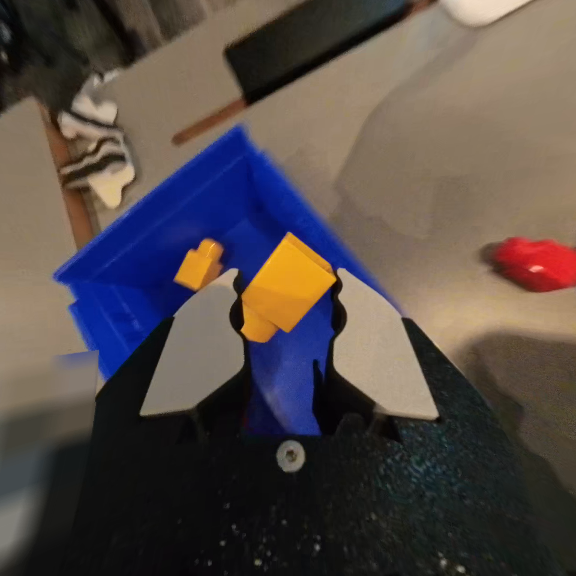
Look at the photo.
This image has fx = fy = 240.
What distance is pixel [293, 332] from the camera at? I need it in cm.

27.3 cm

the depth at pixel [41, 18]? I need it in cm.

146.1 cm

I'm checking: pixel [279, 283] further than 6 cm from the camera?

yep

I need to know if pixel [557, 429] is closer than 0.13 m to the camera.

nope

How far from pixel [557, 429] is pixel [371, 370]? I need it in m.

0.289 m

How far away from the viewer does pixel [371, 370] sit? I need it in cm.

7.2 cm

